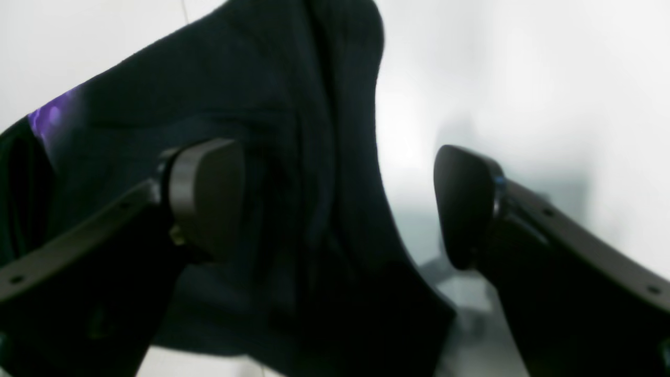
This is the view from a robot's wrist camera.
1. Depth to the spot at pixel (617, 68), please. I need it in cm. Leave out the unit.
11.8
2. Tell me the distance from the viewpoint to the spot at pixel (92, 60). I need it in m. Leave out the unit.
0.188
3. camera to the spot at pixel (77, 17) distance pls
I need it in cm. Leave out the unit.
18.9
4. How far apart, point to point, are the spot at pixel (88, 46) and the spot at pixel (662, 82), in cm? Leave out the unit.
31.0
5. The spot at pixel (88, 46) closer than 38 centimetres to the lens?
yes
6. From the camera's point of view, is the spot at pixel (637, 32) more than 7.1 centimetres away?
yes
